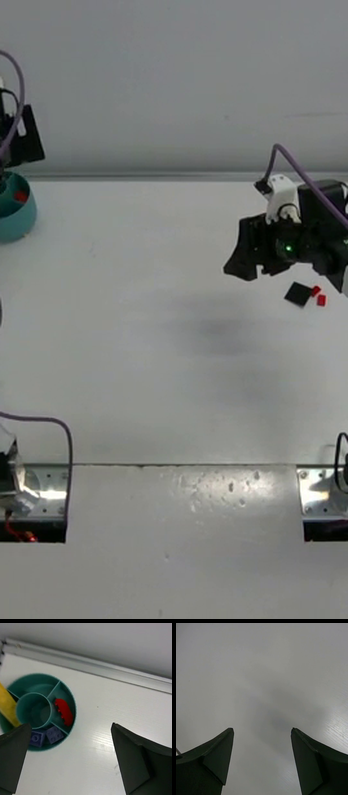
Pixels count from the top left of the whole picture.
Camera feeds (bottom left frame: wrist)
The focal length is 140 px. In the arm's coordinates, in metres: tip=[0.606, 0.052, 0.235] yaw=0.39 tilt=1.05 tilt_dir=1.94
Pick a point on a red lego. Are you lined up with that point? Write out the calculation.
Red lego: pixel (63, 710)
Going straight down, the gripper lands at: (70, 730)
Gap right in the image ≈ -0.016 m
Gap up in the image ≈ 0.045 m
Image right, in the arm's axes = (cos(yaw), sin(yaw)) = (cos(0.39), sin(0.39)) = (0.925, 0.380)
Image up, in the arm's axes = (-sin(yaw), cos(yaw)) = (-0.380, 0.925)
Move = gap right × image right + gap up × image up = -0.016 × (0.925, 0.380) + 0.045 × (-0.380, 0.925) = (-0.032, 0.036) m
Goal = tip + move = (0.606, 0.052) + (-0.032, 0.036) = (0.574, 0.088) m
Length of the move = √((-0.032)² + 0.036²) = 0.048 m
Lined up (within 0.02 m)? 0.048 ≥ 0.02, so no
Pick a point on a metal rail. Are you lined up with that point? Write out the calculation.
Metal rail: pixel (104, 667)
Going straight down, the gripper lands at: (70, 730)
Gap right in the image ≈ 0.094 m
Gap up in the image ≈ 0.172 m
Image right, in the arm's axes = (cos(yaw), sin(yaw)) = (cos(0.39), sin(0.39)) = (0.925, 0.380)
Image up, in the arm's axes = (-sin(yaw), cos(yaw)) = (-0.380, 0.925)
Move = gap right × image right + gap up × image up = 0.094 × (0.925, 0.380) + 0.172 × (-0.380, 0.925) = (0.022, 0.195) m
Goal = tip + move = (0.606, 0.052) + (0.022, 0.195) = (0.628, 0.247) m
Length of the move = √(0.022² + 0.195²) = 0.196 m
Lined up (within 0.02 m)? 0.196 ≥ 0.02, so no
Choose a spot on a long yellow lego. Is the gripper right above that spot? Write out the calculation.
Long yellow lego: pixel (1, 702)
Going straight down, the gripper lands at: (70, 730)
Gap right in the image ≈ -0.123 m
Gap up in the image ≈ 0.050 m
Image right, in the arm's axes = (cos(yaw), sin(yaw)) = (cos(0.39), sin(0.39)) = (0.925, 0.380)
Image up, in the arm's axes = (-sin(yaw), cos(yaw)) = (-0.380, 0.925)
Move = gap right × image right + gap up × image up = -0.123 × (0.925, 0.380) + 0.050 × (-0.380, 0.925) = (-0.133, 0.000) m
Goal = tip + move = (0.606, 0.052) + (-0.133, 0.000) = (0.473, 0.052) m
Length of the move = √((-0.133)² + 0.000²) = 0.133 m
Lined up (within 0.02 m)? 0.133 ≥ 0.02, so no
